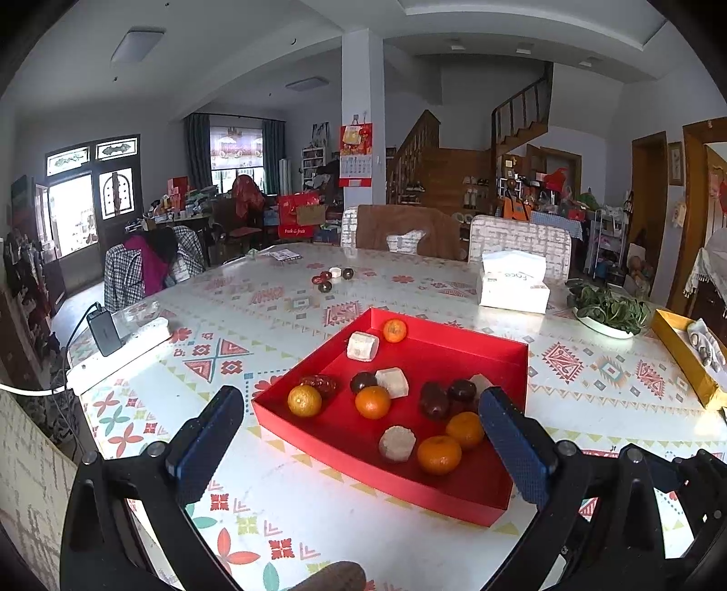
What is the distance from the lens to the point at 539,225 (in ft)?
2.77

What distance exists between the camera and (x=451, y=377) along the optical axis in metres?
0.32

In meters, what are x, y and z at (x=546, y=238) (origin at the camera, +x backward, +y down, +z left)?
(-0.839, -0.248, -0.674)

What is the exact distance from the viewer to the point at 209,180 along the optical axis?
15.748 feet

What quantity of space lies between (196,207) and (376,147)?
7.997 ft

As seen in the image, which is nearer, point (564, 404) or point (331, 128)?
point (564, 404)

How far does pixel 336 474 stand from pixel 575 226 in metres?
3.10

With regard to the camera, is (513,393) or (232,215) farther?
(232,215)

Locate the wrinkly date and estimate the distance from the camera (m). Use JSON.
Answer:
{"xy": [321, 384], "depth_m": 0.280}

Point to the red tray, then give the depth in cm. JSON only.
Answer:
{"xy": [455, 498], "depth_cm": 14.7}

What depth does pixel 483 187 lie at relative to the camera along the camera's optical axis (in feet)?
10.62

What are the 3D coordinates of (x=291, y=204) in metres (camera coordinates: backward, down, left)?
(-2.742, -1.069, 0.736)

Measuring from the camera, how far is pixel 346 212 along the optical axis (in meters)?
1.11

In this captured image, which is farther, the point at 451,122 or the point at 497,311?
the point at 451,122

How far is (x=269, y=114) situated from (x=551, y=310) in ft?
24.29

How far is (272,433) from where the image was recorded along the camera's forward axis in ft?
0.80

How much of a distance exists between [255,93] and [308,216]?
4171 mm

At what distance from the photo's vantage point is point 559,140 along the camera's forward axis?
10.237 ft

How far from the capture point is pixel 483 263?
0.49m
